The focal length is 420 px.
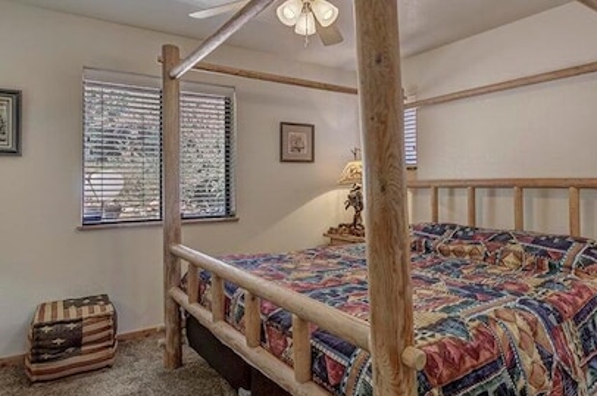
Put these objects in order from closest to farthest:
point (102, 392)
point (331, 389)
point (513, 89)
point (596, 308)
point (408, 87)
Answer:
1. point (331, 389)
2. point (596, 308)
3. point (102, 392)
4. point (513, 89)
5. point (408, 87)

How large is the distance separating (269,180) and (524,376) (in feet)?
9.50

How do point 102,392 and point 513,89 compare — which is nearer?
point 102,392

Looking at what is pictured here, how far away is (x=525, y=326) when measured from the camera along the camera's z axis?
1.55m

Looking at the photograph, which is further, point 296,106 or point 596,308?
point 296,106

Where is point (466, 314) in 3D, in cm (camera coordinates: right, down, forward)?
(66, 45, 160)

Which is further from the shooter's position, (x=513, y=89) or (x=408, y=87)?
(x=408, y=87)

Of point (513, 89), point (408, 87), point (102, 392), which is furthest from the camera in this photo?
point (408, 87)

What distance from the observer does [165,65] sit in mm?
2668

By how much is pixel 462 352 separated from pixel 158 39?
3195 millimetres

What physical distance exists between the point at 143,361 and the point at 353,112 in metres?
3.07

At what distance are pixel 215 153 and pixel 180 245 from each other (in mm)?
1235

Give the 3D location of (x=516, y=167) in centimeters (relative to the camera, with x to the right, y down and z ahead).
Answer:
(167, -24, 304)

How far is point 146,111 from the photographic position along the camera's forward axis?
11.2 feet

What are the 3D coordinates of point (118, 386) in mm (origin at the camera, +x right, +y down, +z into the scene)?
(-1050, 1100, 2621)

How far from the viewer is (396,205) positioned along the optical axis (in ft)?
3.49

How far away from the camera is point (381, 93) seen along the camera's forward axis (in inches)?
41.2

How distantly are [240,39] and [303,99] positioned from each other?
91cm

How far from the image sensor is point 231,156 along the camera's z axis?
3820mm

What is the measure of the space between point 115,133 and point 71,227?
761 mm

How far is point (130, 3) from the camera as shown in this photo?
2.84m

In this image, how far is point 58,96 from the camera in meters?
3.07

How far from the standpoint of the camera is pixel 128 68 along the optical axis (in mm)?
3302
